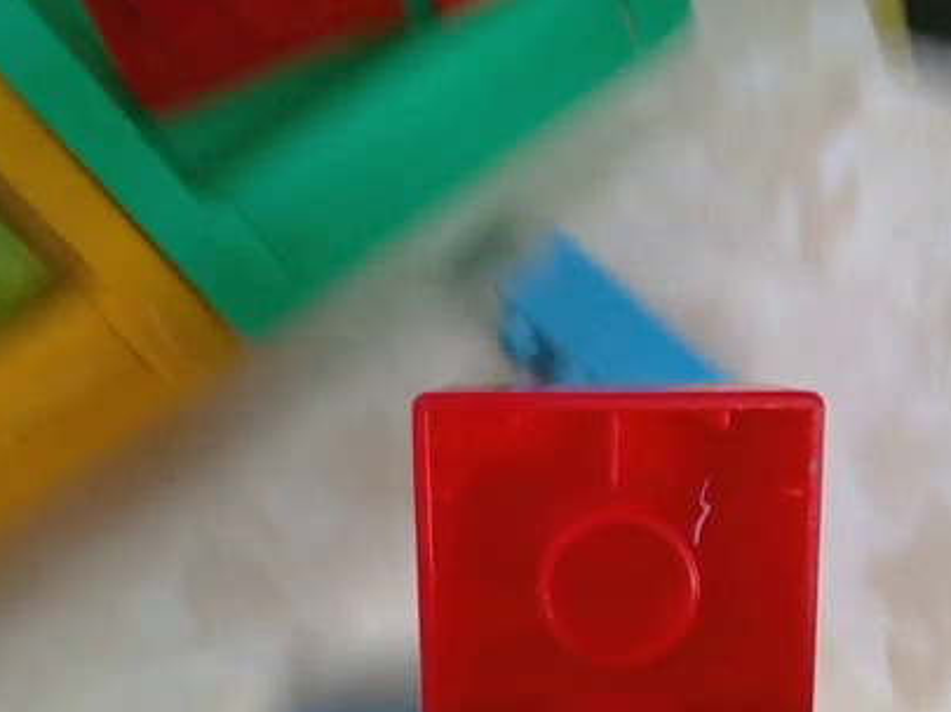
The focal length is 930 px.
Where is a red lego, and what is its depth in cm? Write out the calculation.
Location: (621, 541)
Endpoints: (423, 701), (811, 701)
Span in the image = 811 - 423 = 388 px
True span ≈ 3.1 cm
Distance from the camera = focal length * true span / span in the image = 930 * 3.1 / 388 = 7.4 cm
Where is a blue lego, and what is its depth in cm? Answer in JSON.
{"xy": [574, 330], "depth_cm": 19.3}
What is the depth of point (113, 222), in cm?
16.2
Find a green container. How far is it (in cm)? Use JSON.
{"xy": [266, 191], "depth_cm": 17.5}
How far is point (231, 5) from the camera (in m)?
0.201
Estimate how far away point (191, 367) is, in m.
0.186
